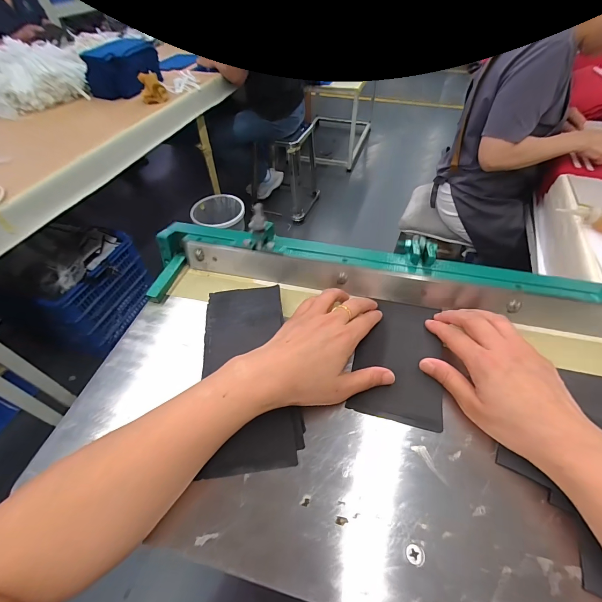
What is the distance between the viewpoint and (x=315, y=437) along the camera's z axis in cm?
27.5

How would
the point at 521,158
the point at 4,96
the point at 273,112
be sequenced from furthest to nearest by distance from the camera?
the point at 273,112 > the point at 4,96 > the point at 521,158

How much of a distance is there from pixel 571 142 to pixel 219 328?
0.932m

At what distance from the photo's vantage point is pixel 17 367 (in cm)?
101.3

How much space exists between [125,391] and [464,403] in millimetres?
329

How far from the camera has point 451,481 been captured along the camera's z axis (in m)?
0.247

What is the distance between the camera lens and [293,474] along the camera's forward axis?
10.06 inches

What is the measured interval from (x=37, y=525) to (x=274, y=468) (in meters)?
0.154

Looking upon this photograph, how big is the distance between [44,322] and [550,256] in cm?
165.7

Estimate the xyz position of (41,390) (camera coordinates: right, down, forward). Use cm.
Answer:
(-93.2, 32.0, 112.0)

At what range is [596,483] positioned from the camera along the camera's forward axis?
8.06 inches

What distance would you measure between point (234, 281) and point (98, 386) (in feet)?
0.581

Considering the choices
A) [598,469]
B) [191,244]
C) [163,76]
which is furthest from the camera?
[163,76]

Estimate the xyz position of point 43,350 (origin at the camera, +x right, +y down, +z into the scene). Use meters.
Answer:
(-1.050, 0.200, 1.275)

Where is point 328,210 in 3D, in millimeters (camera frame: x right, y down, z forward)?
(180, -599, 2071)

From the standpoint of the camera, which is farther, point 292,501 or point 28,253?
point 28,253

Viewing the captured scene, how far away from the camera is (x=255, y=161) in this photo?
1.796 metres

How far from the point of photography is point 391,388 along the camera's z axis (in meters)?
0.297

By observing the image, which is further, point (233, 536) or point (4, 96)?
point (4, 96)

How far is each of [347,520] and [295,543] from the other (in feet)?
0.135

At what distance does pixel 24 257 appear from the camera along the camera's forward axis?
3.517 ft

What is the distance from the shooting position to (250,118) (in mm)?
1571

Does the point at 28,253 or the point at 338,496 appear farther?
the point at 28,253
